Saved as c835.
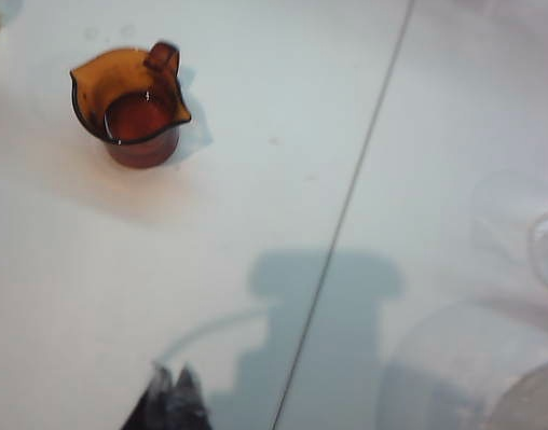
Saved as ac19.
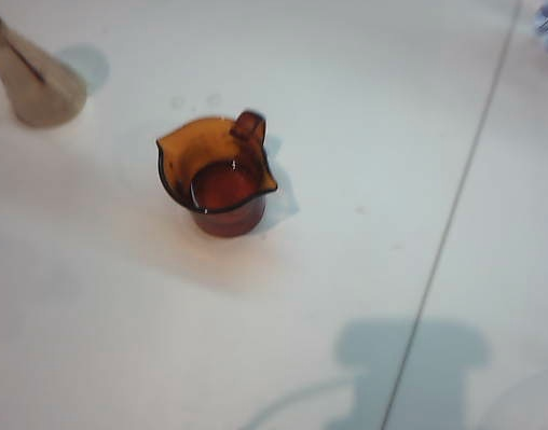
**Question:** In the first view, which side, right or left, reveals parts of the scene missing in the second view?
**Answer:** Right.

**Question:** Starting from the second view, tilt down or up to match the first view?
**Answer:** Down.

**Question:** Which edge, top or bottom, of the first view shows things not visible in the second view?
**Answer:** Bottom.

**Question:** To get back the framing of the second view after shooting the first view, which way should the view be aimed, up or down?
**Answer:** Up.

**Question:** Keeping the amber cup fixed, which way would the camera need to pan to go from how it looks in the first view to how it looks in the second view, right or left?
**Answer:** Left.

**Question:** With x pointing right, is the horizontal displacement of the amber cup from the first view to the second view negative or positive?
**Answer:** Positive.

